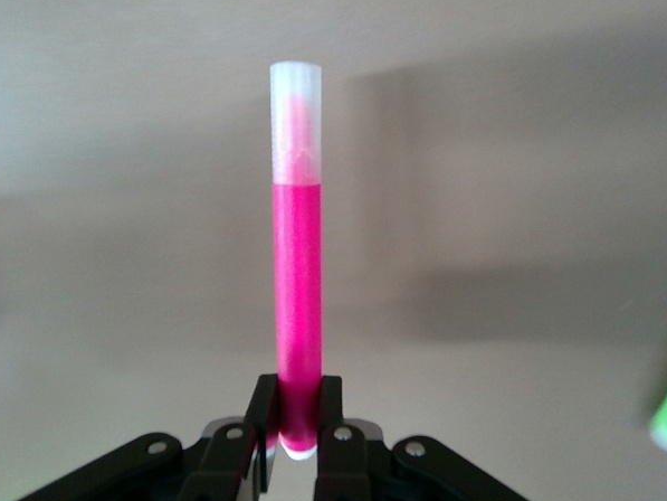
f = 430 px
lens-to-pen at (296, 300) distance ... 140 mm
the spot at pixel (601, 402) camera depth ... 208 mm
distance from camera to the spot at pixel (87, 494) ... 94 mm
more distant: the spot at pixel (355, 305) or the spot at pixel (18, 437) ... The spot at pixel (18, 437)
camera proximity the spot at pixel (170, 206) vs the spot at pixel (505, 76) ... The spot at pixel (505, 76)
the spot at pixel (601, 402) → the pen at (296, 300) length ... 167 mm
